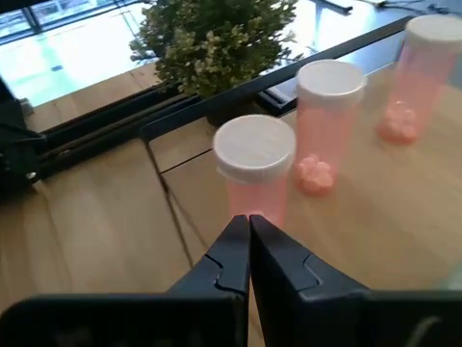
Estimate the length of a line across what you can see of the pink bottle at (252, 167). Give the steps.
True span: about 2.4 cm
Endpoints: (218, 162), (287, 173)
Apparent span = sqrt((287 - 218)^2 + (173 - 162)^2) = 70 px
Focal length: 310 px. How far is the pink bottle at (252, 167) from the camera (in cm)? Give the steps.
Distance = focal length * true span / apparent span = 310 * 2.4 / 70 = 10.6 cm
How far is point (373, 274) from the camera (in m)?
0.13
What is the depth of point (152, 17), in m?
0.30
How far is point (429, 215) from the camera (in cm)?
14.5
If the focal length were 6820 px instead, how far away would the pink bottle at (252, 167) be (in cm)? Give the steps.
Distance = focal length * true span / apparent span = 6820 * 2.4 / 70 = 233.8 cm
